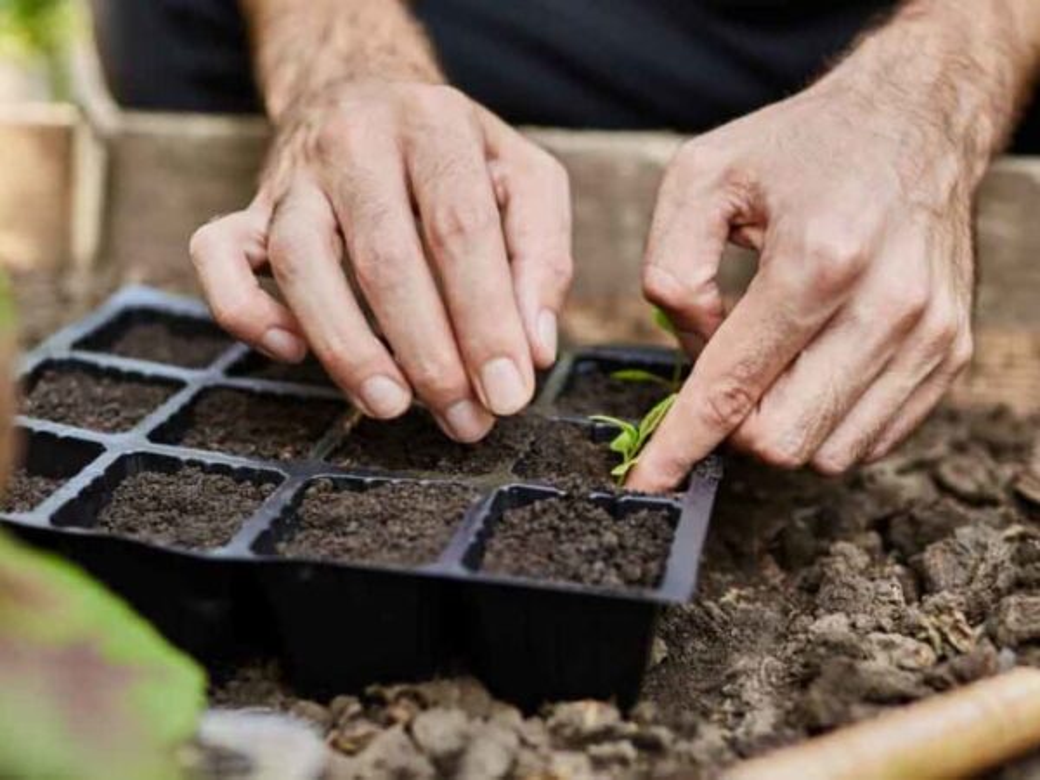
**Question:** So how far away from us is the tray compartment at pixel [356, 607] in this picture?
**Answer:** About 66.1cm

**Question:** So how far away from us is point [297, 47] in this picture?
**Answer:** About 89.9cm

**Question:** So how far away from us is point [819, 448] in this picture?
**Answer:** About 72.3cm

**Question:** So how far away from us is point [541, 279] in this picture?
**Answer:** About 72.0cm

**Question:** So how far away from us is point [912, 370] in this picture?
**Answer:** About 72.9cm

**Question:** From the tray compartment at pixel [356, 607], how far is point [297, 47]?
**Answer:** About 30.4cm

